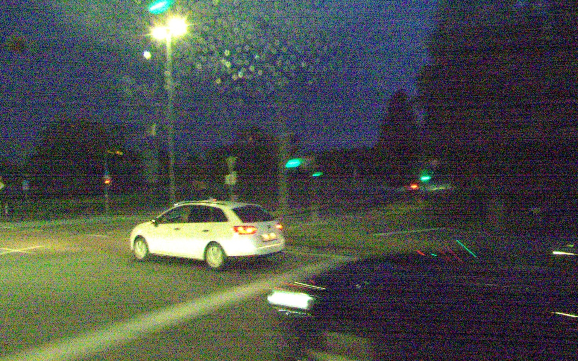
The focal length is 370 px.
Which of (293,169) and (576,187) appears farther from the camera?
(576,187)

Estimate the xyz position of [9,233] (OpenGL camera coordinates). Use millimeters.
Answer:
(-12322, -2252, -16487)

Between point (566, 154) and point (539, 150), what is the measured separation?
44.5 inches

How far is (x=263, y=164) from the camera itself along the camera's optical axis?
6570 cm

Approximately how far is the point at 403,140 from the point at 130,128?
36.5 m

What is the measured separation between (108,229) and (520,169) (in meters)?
21.4

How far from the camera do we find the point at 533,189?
18.3 metres

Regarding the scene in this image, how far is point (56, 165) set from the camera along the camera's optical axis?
45.8 m

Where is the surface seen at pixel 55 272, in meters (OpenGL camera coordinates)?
(-4.88, -1.84, -7.77)

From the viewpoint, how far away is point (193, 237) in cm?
803

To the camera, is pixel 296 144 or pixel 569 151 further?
pixel 569 151

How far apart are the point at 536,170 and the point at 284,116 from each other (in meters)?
14.6

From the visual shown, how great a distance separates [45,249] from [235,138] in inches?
2115

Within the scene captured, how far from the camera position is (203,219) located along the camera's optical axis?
8500mm

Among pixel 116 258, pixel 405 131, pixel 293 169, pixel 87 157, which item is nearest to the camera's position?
pixel 116 258

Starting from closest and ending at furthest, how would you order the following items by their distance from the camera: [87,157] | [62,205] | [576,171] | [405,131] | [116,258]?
[116,258]
[576,171]
[405,131]
[62,205]
[87,157]

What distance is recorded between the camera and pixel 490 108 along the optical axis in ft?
59.9

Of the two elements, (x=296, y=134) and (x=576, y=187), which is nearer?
(x=296, y=134)

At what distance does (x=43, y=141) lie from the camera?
45.2 metres

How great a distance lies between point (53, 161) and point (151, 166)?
19926 mm

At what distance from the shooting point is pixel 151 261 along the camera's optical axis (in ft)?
28.8

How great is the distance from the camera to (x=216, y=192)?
49.9 metres

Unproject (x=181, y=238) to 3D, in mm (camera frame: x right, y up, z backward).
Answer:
(-2398, -1242, -8233)
